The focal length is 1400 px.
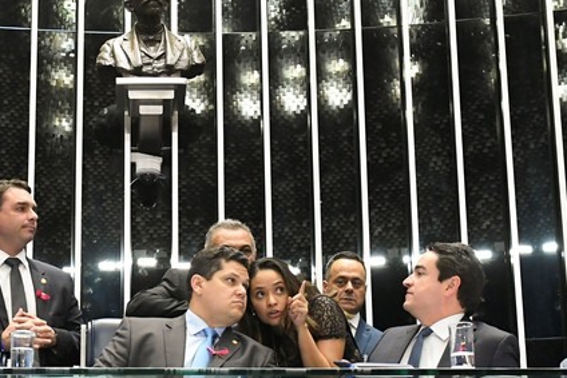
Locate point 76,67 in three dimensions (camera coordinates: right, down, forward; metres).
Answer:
(-1.07, -0.63, 7.27)

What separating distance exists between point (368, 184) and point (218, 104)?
891 millimetres

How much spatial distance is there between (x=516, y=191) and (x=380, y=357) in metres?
3.26

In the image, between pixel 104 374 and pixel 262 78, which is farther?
pixel 262 78

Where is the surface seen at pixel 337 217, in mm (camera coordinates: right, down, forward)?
(269, 142, 7075)

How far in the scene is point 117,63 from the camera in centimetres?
670

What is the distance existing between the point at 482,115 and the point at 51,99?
219 centimetres

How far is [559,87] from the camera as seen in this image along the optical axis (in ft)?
23.6

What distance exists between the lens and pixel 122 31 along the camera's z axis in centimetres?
736

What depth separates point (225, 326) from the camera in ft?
12.0

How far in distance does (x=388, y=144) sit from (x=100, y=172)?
1.46 metres

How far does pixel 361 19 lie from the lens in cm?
747

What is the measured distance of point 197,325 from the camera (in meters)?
3.67

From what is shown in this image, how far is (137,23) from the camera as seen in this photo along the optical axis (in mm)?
6710

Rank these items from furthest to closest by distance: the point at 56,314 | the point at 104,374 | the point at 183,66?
the point at 183,66
the point at 56,314
the point at 104,374

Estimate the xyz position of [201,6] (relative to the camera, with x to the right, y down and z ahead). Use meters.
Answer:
(-0.44, -0.96, 7.48)

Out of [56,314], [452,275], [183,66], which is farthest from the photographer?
[183,66]

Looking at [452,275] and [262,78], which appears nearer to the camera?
[452,275]

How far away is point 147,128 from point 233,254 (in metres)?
3.17

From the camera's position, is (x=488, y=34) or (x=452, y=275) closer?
(x=452, y=275)

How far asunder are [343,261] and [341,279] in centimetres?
10

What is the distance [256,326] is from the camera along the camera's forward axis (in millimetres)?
4035

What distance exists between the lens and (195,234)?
7.05 m
